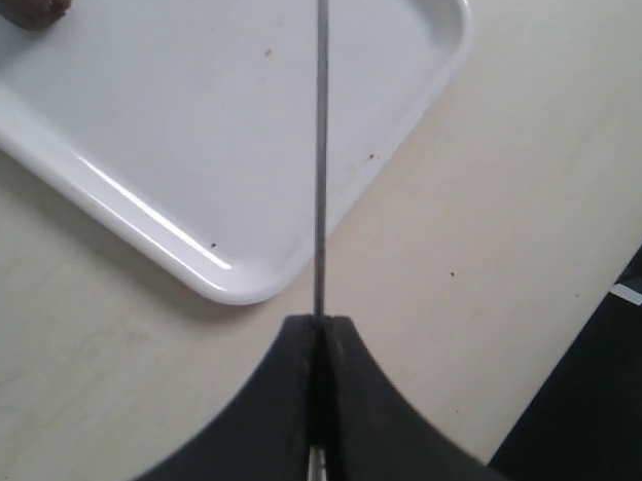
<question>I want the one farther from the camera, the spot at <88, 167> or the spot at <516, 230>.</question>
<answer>spot at <516, 230></answer>
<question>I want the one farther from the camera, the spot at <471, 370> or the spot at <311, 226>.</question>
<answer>spot at <471, 370></answer>
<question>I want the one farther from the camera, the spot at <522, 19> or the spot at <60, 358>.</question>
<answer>spot at <522, 19></answer>
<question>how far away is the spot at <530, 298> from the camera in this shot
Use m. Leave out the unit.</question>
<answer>0.288</answer>
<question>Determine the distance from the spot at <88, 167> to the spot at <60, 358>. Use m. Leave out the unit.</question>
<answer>0.081</answer>
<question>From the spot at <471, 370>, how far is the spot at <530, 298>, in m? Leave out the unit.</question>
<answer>0.053</answer>
